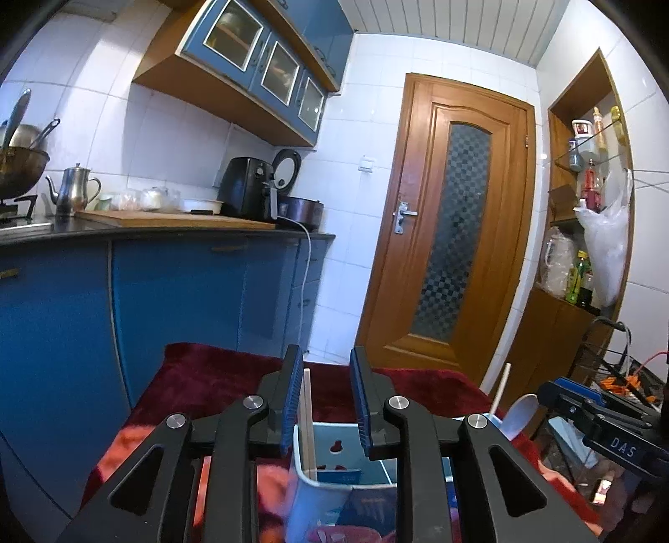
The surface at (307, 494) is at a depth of 11 cm.
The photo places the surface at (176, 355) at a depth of 37 cm.
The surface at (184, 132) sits 86 cm from the camera.
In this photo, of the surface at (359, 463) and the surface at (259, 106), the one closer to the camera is the surface at (359, 463).
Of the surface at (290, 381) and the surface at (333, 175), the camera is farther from the surface at (333, 175).
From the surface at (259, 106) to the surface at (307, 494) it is 121 cm.
